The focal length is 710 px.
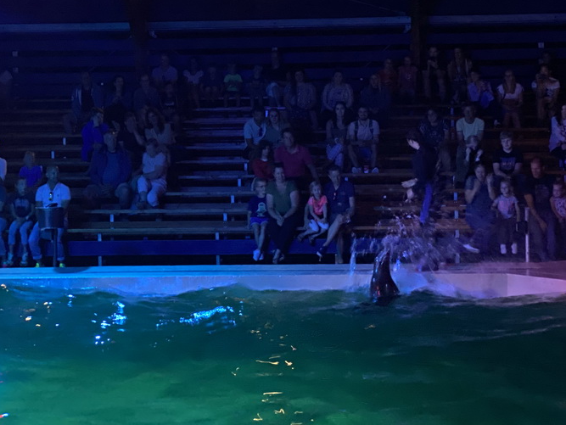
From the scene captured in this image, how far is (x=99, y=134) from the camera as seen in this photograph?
425 inches

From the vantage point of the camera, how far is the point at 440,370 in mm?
4678

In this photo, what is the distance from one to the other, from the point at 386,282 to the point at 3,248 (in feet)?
16.5

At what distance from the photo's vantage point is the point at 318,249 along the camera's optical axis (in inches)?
348

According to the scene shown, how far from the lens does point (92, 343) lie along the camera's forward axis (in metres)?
5.68

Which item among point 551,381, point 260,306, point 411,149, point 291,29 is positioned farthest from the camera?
point 291,29

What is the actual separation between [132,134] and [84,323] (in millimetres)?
4786

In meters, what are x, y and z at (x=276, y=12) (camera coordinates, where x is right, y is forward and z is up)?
(-0.12, 12.90, 3.64)

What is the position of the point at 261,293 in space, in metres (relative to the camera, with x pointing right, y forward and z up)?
(-0.20, 7.07, -0.80)

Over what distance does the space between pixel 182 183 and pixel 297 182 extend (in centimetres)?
211

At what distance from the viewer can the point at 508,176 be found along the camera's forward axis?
8578mm

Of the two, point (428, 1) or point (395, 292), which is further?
point (428, 1)

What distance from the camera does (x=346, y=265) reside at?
7539mm

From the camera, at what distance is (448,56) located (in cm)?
1243

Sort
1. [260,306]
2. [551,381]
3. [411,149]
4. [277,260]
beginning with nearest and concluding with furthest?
1. [551,381]
2. [260,306]
3. [277,260]
4. [411,149]

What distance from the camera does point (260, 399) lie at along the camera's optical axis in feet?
14.1

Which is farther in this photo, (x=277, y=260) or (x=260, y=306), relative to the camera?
(x=277, y=260)

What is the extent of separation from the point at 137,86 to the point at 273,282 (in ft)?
22.7

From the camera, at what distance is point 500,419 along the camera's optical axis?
12.5ft

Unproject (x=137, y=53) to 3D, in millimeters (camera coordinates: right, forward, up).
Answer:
(-2649, 13111, 2892)

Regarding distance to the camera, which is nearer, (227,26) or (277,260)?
(277,260)

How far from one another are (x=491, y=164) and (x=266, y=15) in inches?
225

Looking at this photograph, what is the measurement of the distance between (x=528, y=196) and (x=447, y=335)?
3.41 meters
